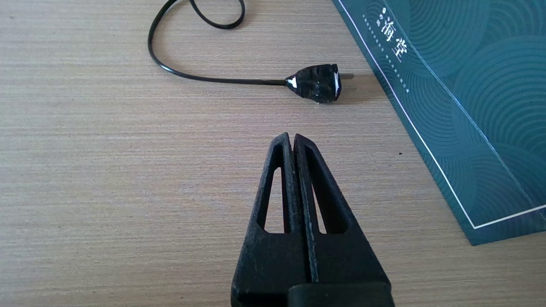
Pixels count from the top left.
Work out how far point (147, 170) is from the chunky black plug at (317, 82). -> 145 millimetres.
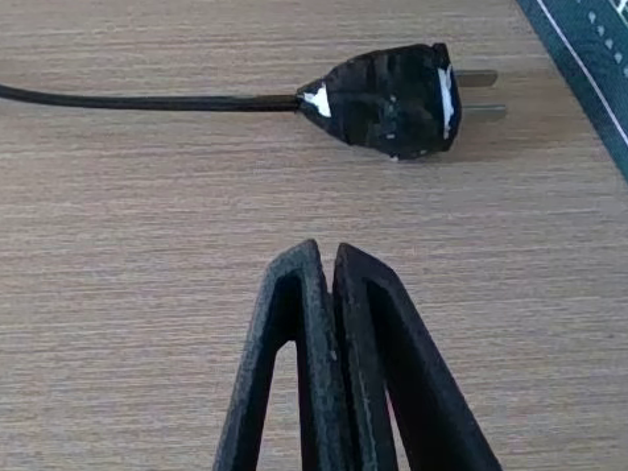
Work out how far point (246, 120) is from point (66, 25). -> 63 millimetres.
